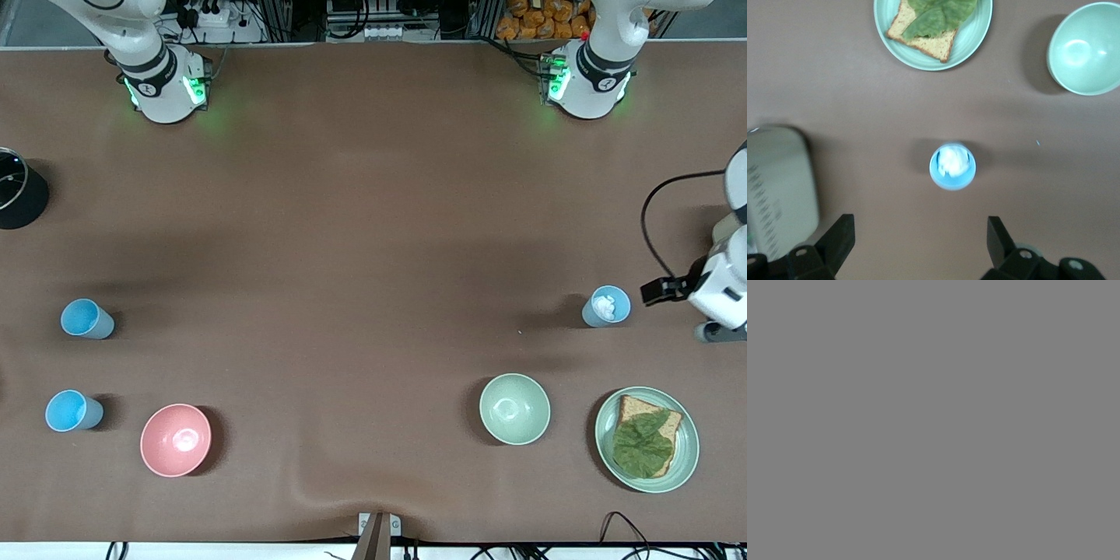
Input: How far in front of the end effector tip, along its axis, is the white appliance at (776, 192)?
Options: 0.096 meters | 0.207 meters | 0.020 meters | 0.044 meters
Output: 0.207 meters
Input: How far in front of the end effector tip, along its axis, is the pale-green bowl at (1087, 50)?
Options: 0.483 meters | 0.237 meters
Output: 0.237 meters
Input: Is the white appliance at (776, 192) on the gripper's right or left side?
Options: left | right
Output: left
Input: need to line up on the pale-green bowl at (1087, 50), how much each way
Options: left: 0.271 meters, then down: 0.199 meters | right: 0.271 meters, then down: 0.199 meters | left: 0.271 meters, then up: 0.199 meters | right: 0.271 meters, then up: 0.199 meters
Output: right: 0.271 meters, then up: 0.199 meters
